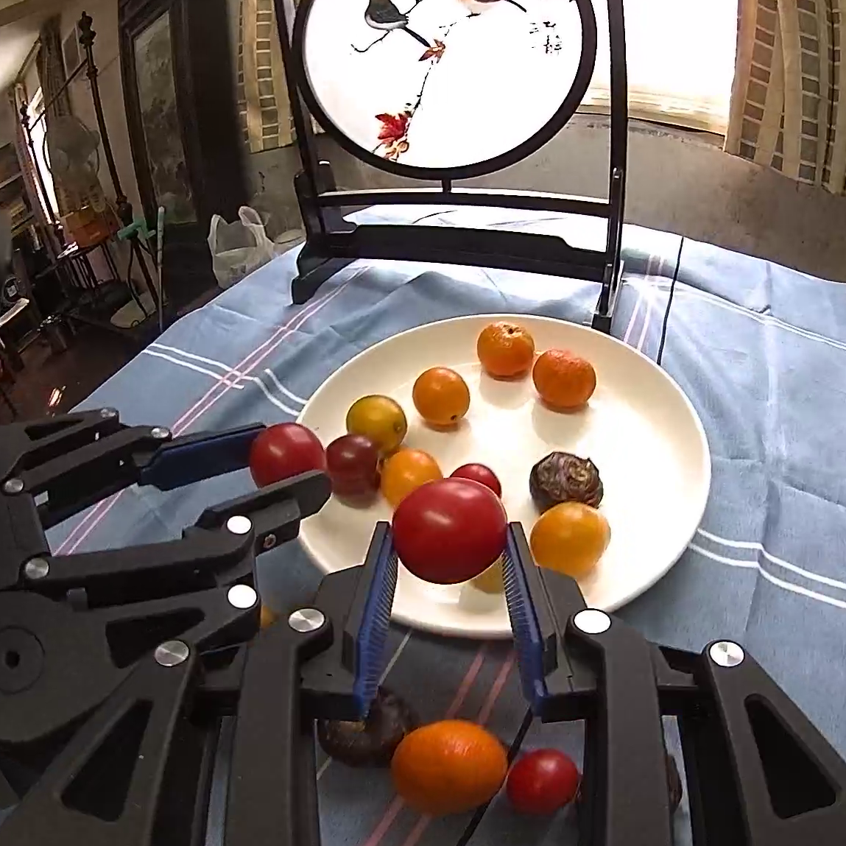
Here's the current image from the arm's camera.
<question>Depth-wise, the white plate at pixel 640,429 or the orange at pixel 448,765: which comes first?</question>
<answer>The orange</answer>
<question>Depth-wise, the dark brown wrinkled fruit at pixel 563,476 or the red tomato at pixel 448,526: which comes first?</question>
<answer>The red tomato</answer>
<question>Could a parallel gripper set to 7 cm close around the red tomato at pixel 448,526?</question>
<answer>Yes</answer>
